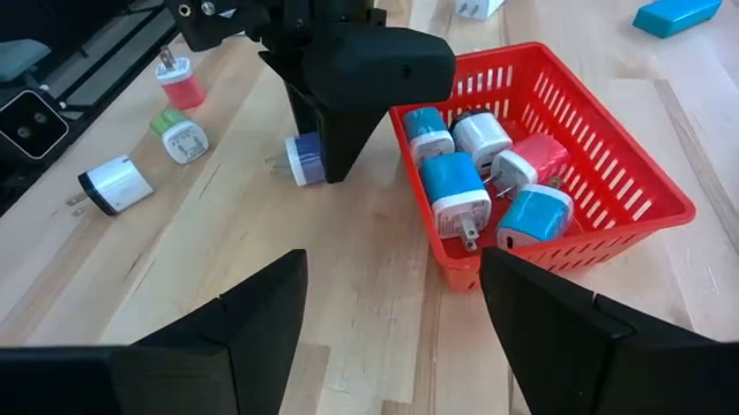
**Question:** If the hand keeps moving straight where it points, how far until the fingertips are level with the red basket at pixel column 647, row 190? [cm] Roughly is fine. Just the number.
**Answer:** 7

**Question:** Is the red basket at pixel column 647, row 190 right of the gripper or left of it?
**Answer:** right

